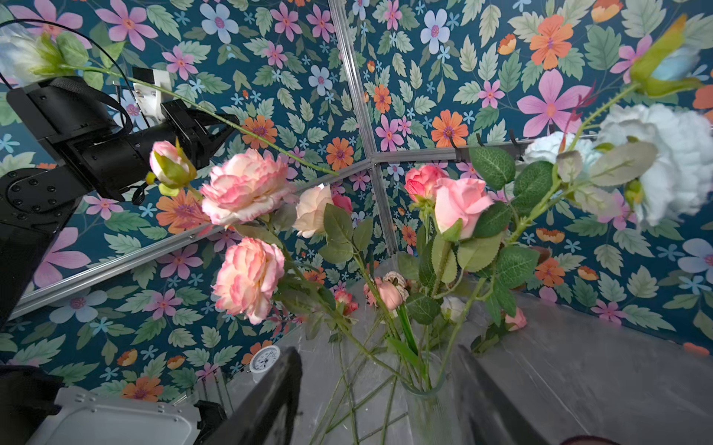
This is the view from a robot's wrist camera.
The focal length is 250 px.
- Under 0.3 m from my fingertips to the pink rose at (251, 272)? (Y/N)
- Y
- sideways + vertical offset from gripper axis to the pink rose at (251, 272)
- 0.096 m left and 0.041 m down
